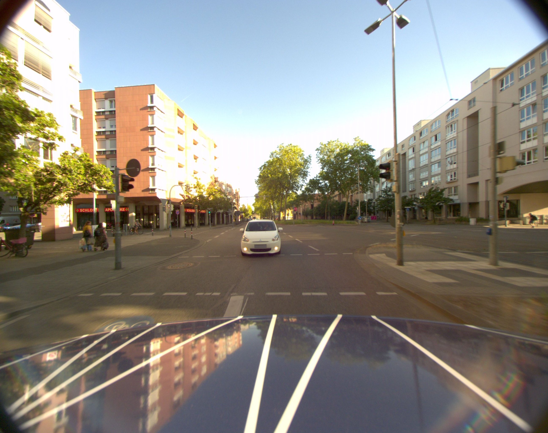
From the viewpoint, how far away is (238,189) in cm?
6980

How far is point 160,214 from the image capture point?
117 ft

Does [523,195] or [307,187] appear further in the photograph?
[307,187]

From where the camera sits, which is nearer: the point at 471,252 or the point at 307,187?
the point at 471,252

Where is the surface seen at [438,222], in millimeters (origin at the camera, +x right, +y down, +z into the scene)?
(30728, 757, 36256)

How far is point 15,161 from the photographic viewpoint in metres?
6.11

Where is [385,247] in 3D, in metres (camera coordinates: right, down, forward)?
(5.55, 1.42, 9.65)

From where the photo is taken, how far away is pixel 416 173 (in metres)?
43.7

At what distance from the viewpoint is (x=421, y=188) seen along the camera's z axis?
42.1m

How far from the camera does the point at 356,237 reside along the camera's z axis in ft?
45.8

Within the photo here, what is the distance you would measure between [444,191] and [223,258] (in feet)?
128

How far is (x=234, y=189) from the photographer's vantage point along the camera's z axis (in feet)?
217

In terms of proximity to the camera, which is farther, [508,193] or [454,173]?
[454,173]

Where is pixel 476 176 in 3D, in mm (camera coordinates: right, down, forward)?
(32419, -6846, 31026)

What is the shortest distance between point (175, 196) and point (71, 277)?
2661 cm

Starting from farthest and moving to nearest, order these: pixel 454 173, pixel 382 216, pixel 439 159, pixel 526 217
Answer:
pixel 382 216
pixel 439 159
pixel 454 173
pixel 526 217

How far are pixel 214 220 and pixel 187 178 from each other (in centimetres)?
1612

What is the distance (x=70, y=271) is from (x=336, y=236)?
14.6 m

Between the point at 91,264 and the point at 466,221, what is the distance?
43.1 meters

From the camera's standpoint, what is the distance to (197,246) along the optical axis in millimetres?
11981

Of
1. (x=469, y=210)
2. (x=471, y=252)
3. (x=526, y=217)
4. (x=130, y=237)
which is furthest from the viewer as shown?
(x=469, y=210)

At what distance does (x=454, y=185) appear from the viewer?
33453 mm

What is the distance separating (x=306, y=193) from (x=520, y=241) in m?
57.2
